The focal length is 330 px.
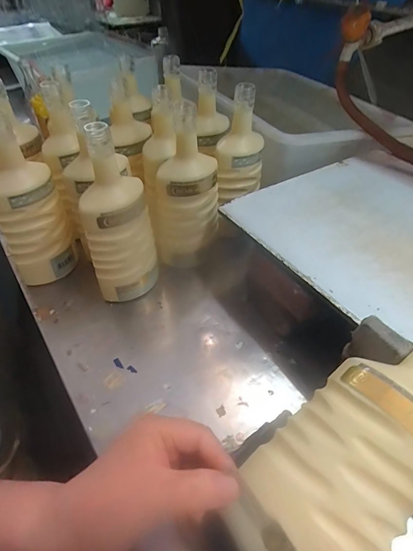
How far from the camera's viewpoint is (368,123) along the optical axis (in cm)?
58.8

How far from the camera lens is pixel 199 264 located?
1.874ft

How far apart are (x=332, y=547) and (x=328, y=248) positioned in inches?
13.05

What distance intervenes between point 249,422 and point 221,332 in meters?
0.133

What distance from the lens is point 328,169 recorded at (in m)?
0.595

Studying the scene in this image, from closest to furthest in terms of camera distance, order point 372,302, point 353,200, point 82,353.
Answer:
1. point 372,302
2. point 82,353
3. point 353,200

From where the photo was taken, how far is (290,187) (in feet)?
1.818

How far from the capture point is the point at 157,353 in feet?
1.524

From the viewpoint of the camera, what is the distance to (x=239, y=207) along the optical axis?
51.5 cm

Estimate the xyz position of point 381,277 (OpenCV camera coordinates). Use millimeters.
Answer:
(219, 2, 408)

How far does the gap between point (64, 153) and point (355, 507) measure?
58.1 centimetres

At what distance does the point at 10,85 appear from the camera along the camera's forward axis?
957 millimetres

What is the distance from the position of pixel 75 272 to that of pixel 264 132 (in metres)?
0.413

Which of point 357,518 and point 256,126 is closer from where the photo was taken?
point 357,518

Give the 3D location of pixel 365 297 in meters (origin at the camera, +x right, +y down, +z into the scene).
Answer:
(0.185, 0.026, 0.380)

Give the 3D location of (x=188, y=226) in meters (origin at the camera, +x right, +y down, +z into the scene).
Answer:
(-0.028, -0.079, 0.520)

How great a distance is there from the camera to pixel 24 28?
0.868 metres

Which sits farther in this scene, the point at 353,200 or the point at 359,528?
the point at 353,200

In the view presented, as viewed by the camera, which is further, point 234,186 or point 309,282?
point 234,186

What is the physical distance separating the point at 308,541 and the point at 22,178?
47.6cm

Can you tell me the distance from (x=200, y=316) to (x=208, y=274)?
0.103 m

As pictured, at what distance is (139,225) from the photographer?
0.444 meters

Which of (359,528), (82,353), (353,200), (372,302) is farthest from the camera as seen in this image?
(353,200)
